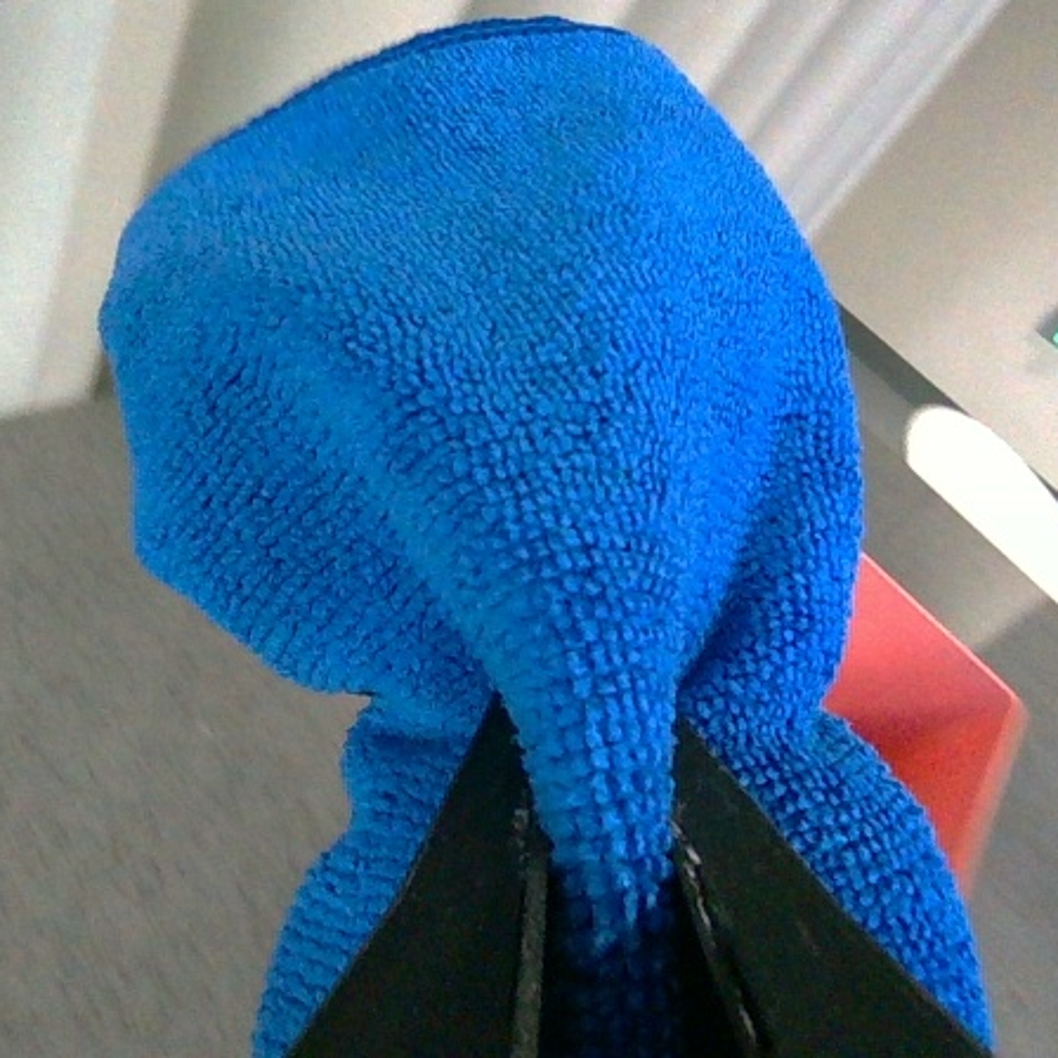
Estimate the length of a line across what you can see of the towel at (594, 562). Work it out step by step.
Physical size ≈ 8.1 cm
Edges: (238, 640), (864, 504)
Apparent size = √((864 - 238)² + (640 - 504)²) = 641 px
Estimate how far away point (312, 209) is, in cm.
12.3
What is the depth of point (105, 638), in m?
0.425
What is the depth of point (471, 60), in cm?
14.4
